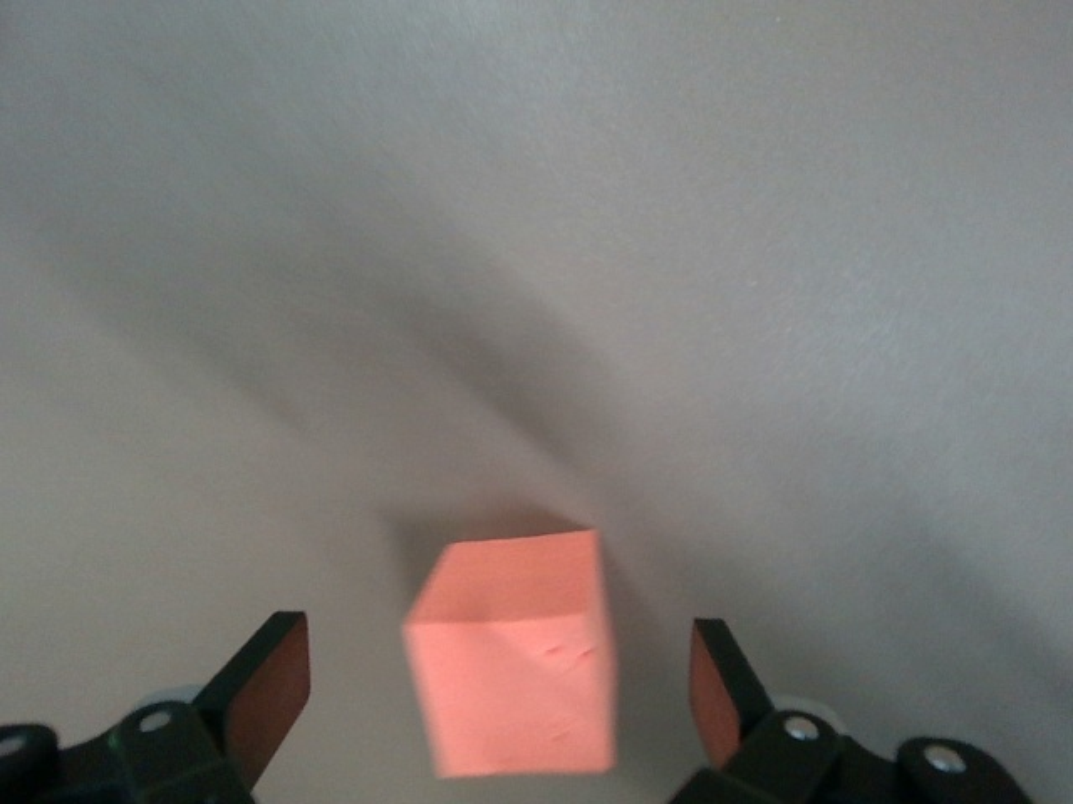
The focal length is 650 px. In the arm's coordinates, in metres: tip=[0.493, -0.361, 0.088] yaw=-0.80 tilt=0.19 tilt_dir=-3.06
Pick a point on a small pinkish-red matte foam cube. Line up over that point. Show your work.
Small pinkish-red matte foam cube: at (508, 628)
Spot straight below the gripper: (545, 509)
Offset right in the image ≈ -0.004 m
Offset up in the image ≈ -0.016 m
Image right, in the arm's axes = (cos(yaw), sin(yaw)) = (cos(-0.80), sin(-0.80)) = (0.697, -0.717)
Image up, in the arm's axes = (-sin(yaw), cos(yaw)) = (0.717, 0.697)
Move = offset right × image right + offset up × image up = -0.004 × (0.697, -0.717) + (-0.016) × (0.717, 0.697) = (-0.014, -0.008) m
Target = tip + move = (0.493, -0.361) + (-0.014, -0.008) = (0.479, -0.369) m
Distance to move = √((-0.014)² + (-0.008)²) = 0.016 m
Lined up to begin with (within 0.02 m)? 0.016 < 0.02, so yes
